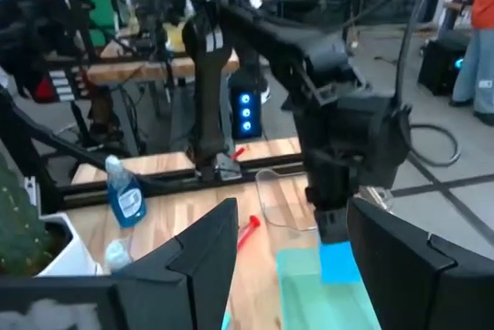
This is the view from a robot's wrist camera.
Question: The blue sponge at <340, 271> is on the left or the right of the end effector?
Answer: right

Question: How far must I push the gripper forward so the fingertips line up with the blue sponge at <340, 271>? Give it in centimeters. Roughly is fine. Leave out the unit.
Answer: 27

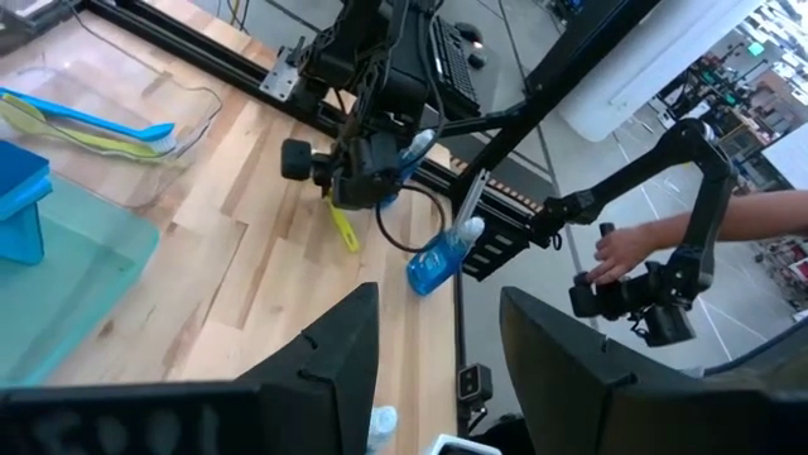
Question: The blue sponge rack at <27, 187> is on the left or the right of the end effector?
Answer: left

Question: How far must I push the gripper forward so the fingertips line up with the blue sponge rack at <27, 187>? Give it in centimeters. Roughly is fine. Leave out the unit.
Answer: 23

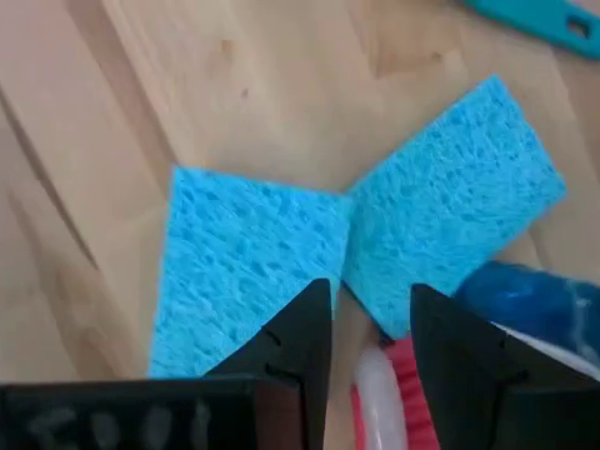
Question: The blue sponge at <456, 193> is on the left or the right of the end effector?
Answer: right

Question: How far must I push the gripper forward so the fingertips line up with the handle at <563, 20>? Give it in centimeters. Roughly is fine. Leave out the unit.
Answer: 11

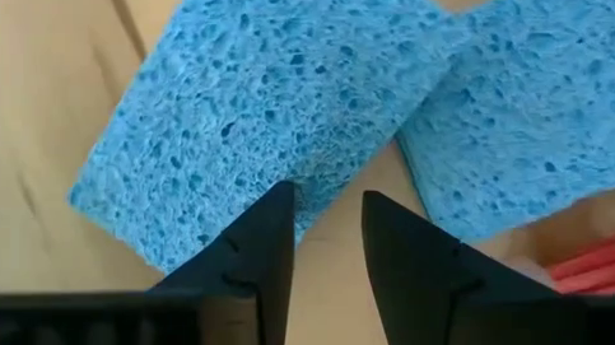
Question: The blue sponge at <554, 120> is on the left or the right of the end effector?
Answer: right

